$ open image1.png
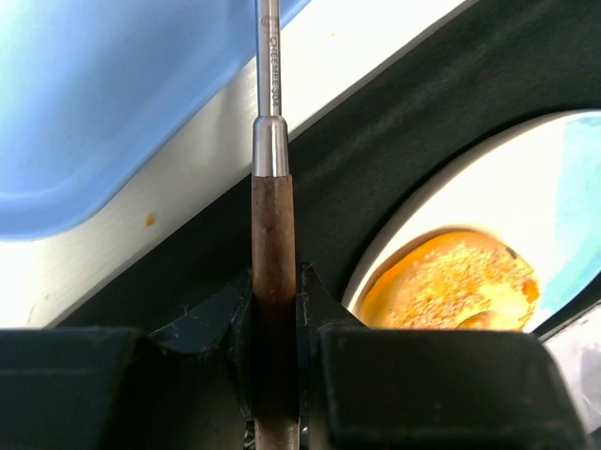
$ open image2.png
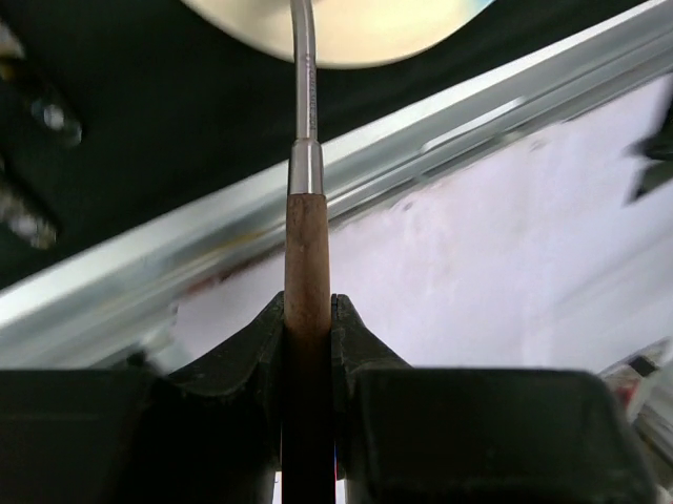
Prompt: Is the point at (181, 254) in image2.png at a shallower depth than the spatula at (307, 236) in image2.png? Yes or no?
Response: no

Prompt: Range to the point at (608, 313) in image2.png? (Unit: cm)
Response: around 50.0 cm

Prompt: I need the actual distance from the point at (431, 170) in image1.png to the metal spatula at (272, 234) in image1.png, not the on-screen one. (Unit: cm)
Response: around 8.8 cm

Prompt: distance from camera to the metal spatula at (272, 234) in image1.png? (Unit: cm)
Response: around 10.0 cm

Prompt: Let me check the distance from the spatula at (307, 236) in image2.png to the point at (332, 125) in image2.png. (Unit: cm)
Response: around 11.6 cm

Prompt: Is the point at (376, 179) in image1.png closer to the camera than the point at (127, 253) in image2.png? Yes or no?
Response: yes

